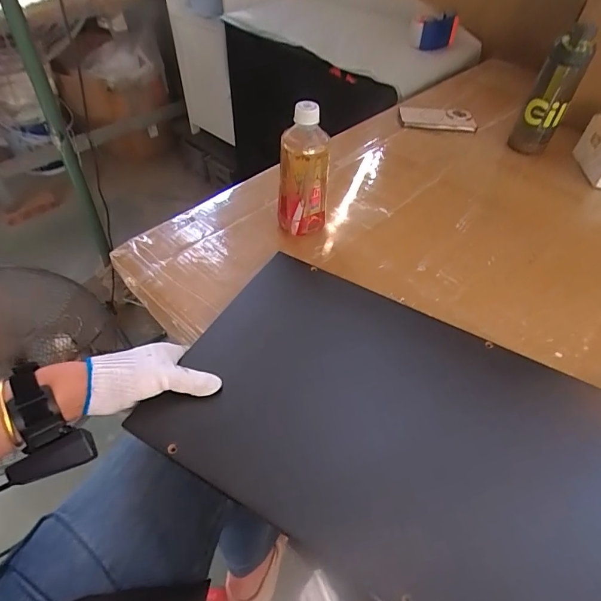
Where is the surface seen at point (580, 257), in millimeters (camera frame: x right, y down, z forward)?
(428, -65, 628)

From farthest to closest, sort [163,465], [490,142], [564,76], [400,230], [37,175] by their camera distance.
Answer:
[37,175], [490,142], [564,76], [400,230], [163,465]

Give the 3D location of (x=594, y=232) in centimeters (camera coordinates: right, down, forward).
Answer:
(49.4, -11.4, 69.3)

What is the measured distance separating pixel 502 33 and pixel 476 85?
0.227 metres

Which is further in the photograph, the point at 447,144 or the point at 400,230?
the point at 447,144

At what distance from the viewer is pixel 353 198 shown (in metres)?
0.690

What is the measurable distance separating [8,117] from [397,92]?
5.972 feet

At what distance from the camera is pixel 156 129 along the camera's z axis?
1917 millimetres

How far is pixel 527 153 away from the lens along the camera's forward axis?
87.8 cm

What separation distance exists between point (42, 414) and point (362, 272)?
41.6cm

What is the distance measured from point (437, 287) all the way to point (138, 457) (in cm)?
43.8

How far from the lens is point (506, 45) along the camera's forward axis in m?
1.153

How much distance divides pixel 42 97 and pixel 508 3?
123.0cm

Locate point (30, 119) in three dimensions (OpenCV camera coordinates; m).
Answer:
(-1.214, -0.812, 1.848)

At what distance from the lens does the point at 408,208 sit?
0.691m

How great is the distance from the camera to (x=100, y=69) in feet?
5.657

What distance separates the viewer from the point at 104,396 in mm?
400

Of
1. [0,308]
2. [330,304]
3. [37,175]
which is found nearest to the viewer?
[330,304]

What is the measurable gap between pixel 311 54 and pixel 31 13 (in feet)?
3.055

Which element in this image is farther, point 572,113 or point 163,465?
point 572,113

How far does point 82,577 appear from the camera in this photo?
0.396 meters

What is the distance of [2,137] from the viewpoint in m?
2.078

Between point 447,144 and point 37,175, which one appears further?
point 37,175
